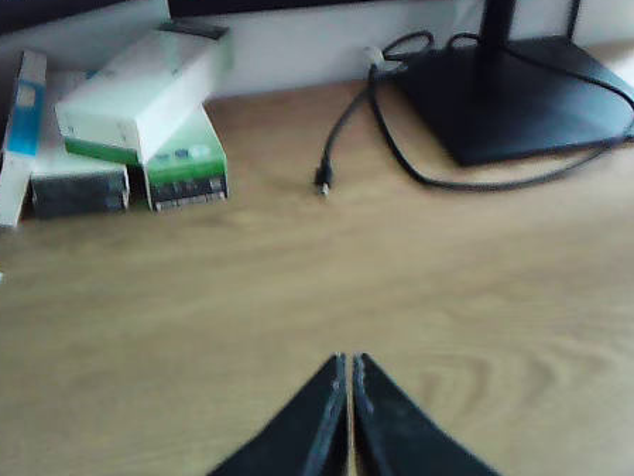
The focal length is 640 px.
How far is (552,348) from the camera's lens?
31.4 centimetres

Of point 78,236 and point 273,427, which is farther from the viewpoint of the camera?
point 78,236

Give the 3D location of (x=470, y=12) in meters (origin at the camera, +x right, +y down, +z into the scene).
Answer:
(0.134, -0.197, 0.555)

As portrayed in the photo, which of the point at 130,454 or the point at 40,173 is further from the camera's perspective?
the point at 40,173

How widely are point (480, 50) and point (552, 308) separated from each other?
0.287 m

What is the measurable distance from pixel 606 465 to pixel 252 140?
1.026 ft

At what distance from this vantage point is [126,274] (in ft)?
1.163

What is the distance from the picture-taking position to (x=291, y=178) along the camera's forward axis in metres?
0.431

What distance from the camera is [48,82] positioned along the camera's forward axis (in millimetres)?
460

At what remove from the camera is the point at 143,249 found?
0.372 meters

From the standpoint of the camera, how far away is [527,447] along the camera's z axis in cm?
27.0

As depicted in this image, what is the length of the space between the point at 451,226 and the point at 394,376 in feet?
0.409

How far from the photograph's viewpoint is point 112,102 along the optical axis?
38.4cm

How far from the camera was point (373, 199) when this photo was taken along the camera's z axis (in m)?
0.412

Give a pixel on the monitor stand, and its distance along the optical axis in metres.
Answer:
[530,95], 0.507 metres

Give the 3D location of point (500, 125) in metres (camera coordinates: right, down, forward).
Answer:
(0.137, -0.084, 0.473)

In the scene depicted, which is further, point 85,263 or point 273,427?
point 85,263

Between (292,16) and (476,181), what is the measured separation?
7.91 inches
